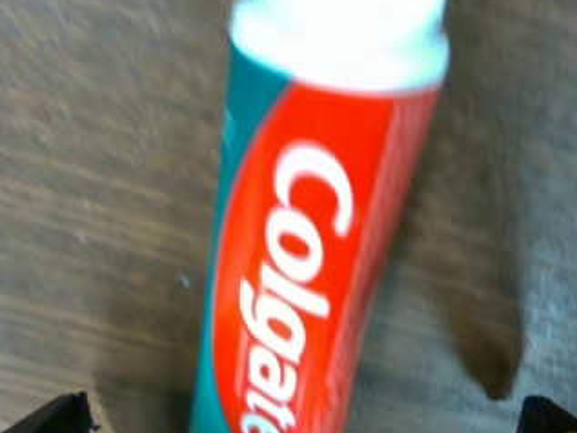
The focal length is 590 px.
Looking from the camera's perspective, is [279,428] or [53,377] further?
[53,377]

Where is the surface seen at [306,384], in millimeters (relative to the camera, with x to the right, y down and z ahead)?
(2, 21, 74)

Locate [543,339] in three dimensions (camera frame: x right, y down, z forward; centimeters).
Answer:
(4.1, 2.0, 9.4)

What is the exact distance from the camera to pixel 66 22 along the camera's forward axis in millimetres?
73

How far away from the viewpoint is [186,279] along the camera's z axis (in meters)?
0.091

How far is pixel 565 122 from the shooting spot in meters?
0.076

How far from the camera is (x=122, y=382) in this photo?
0.339 ft

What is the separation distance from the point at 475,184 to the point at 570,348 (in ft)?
0.116

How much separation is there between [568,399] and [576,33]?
0.063 m

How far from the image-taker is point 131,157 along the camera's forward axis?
0.268 ft

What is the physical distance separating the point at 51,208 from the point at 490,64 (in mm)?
63

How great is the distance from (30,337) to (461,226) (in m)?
0.072

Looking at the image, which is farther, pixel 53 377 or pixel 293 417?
pixel 53 377

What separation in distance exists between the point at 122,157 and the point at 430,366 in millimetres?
59

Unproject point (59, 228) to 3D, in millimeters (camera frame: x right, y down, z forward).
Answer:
(-34, 2, 88)

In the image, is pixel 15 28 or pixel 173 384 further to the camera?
pixel 173 384

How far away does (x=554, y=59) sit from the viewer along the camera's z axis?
7.2 cm

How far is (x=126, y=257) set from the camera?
0.090m

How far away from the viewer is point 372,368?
0.099m

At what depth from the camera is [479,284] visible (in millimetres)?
89

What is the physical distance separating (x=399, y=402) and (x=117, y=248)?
0.179ft
